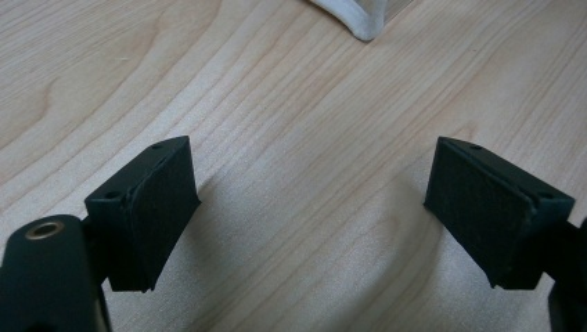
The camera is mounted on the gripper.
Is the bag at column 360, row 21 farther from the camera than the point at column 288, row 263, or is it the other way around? bag at column 360, row 21
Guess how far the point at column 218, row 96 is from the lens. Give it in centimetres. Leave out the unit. 12.2
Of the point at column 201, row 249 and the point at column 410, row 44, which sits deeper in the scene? point at column 410, row 44
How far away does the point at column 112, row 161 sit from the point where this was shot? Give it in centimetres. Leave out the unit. 10.9
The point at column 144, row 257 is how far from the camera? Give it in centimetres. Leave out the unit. 6.6
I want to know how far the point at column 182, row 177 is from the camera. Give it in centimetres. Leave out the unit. 8.5
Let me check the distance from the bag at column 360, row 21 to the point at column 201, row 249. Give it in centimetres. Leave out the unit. 11.8
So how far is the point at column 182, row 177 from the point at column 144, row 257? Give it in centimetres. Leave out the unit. 2.5
